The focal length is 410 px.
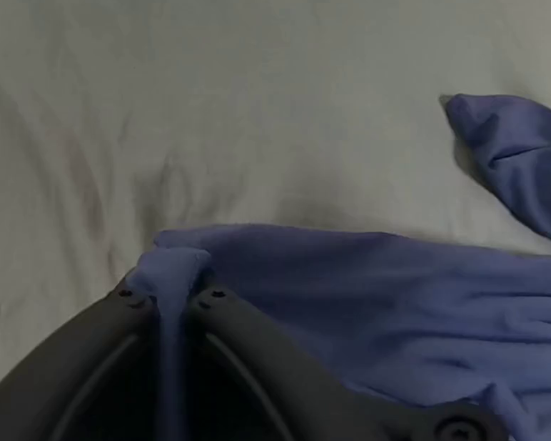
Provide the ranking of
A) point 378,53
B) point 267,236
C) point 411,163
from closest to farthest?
point 267,236 → point 411,163 → point 378,53

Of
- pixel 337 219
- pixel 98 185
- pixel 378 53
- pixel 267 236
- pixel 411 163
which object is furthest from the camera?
pixel 378 53

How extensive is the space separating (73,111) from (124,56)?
5.4cm

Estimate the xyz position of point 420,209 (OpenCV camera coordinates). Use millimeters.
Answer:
(89, -3, 246)

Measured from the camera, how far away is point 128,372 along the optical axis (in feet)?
0.27

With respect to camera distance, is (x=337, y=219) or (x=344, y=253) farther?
(x=337, y=219)

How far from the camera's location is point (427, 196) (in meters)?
0.25

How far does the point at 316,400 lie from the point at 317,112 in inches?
8.36

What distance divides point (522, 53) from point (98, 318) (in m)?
0.42

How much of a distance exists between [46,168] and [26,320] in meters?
0.09

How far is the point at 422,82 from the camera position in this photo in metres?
0.29

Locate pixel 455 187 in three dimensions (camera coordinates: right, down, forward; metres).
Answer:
(0.119, -0.015, 0.259)

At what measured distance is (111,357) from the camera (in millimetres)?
78

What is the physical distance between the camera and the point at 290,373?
7.6cm

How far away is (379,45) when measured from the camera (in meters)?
0.30

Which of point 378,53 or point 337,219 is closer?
point 337,219

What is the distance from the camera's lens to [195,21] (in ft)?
0.87

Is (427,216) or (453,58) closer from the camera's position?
(427,216)

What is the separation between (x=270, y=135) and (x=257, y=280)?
3.88 inches

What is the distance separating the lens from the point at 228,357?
81 millimetres

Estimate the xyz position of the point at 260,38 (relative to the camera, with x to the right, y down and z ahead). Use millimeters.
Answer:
(-8, -128, 270)

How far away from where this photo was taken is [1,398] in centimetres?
5.7

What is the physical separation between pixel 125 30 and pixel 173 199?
0.443 feet
